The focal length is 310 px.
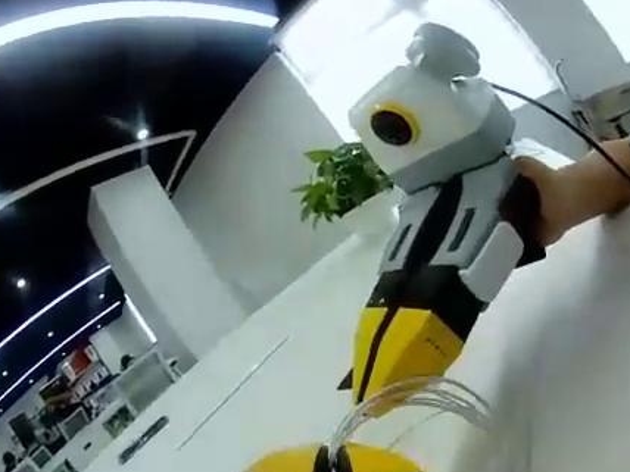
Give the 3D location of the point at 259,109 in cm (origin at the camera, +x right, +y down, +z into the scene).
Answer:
(-52.8, -124.5, 281.5)

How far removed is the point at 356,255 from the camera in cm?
90.7

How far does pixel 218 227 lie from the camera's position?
3634mm

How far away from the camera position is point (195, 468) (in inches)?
10.26

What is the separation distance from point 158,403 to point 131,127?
2722 millimetres

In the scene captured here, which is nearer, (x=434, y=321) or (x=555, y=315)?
(x=434, y=321)

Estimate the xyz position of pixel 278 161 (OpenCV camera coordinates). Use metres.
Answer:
(-0.340, -0.723, 2.900)

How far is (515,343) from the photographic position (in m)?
0.18

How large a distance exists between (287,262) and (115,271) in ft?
5.95

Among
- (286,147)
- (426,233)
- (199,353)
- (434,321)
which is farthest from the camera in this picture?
(286,147)

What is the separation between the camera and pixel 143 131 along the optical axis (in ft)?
8.74

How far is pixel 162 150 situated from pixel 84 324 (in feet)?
11.99

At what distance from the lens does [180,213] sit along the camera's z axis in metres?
3.96

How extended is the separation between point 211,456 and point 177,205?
4121mm

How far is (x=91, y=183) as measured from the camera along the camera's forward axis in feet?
8.97

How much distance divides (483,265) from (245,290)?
3.83 meters

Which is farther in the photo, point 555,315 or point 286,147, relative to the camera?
point 286,147

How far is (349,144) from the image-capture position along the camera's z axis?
3.342 ft

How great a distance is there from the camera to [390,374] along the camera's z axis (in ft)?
0.40

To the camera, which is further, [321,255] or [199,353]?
[321,255]

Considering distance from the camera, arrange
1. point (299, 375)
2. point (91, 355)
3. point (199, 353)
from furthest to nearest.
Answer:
point (91, 355) → point (199, 353) → point (299, 375)

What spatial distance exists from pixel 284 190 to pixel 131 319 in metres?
4.01

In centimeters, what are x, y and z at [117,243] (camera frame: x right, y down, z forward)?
(-175.9, -2.2, 237.9)
